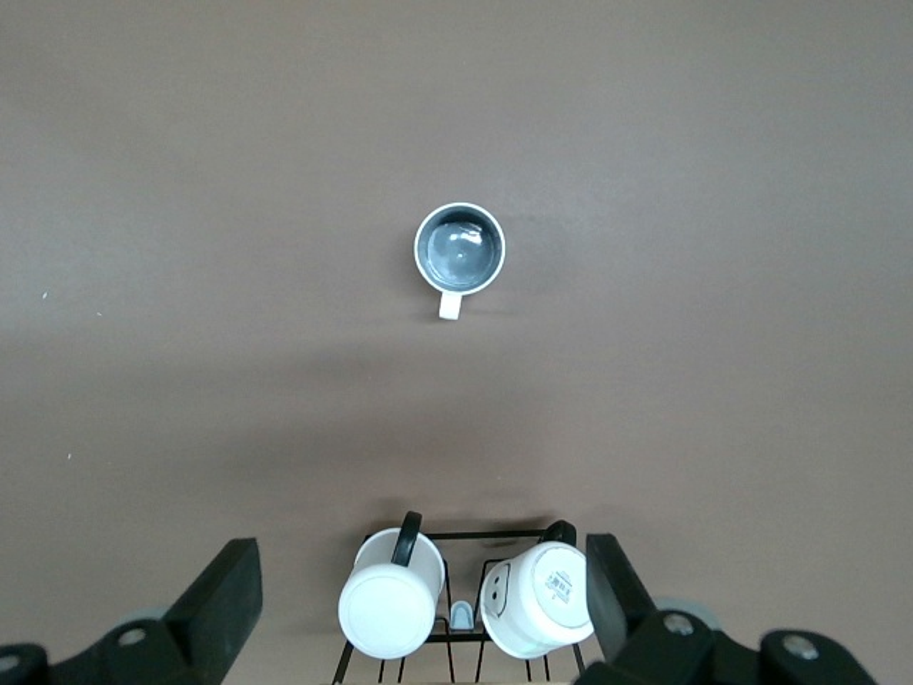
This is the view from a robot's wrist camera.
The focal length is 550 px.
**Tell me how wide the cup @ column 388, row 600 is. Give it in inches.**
3.3 in

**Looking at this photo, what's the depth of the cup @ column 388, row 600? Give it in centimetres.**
48.3 cm

